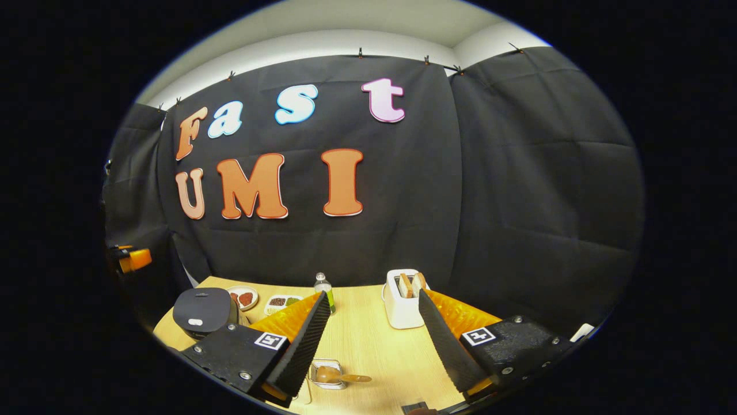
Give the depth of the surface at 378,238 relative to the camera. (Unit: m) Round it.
approx. 0.84 m
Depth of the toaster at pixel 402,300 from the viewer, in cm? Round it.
approx. 46 cm
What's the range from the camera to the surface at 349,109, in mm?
approx. 700 mm
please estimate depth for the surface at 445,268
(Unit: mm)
approx. 915 mm
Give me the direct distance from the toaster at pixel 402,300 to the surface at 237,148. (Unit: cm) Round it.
approx. 97 cm
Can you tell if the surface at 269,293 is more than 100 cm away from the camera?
no
